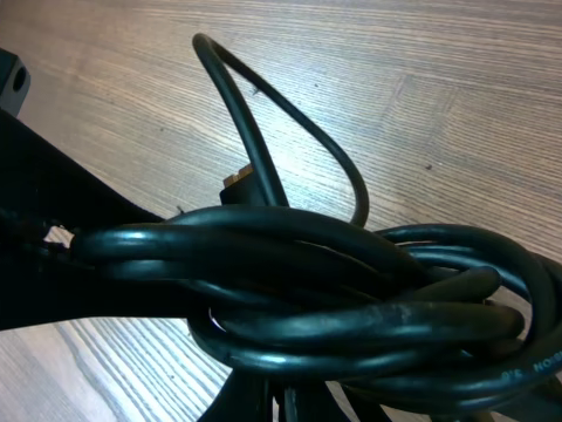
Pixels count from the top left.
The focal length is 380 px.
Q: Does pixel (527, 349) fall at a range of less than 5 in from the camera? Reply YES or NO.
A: YES
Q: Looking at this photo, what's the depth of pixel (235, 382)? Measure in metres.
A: Depth: 0.07 m.
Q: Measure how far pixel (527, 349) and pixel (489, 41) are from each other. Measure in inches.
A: Estimated: 9 in.
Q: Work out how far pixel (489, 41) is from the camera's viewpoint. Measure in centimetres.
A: 25 cm.
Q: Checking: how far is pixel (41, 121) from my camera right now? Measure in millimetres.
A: Looks like 455 mm.
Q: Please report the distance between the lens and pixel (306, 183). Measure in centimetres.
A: The camera is 28 cm from pixel (306, 183).
